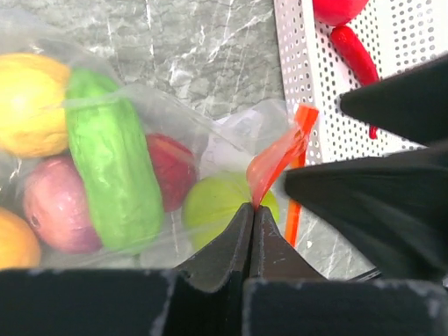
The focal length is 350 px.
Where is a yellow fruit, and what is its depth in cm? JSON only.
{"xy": [29, 82], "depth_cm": 21.4}
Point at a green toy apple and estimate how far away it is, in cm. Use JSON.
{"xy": [214, 200], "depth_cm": 24.8}
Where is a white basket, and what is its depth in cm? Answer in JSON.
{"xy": [400, 29], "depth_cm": 48.2}
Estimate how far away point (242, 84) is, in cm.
37.9
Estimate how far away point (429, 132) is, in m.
0.21
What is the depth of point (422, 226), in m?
0.14
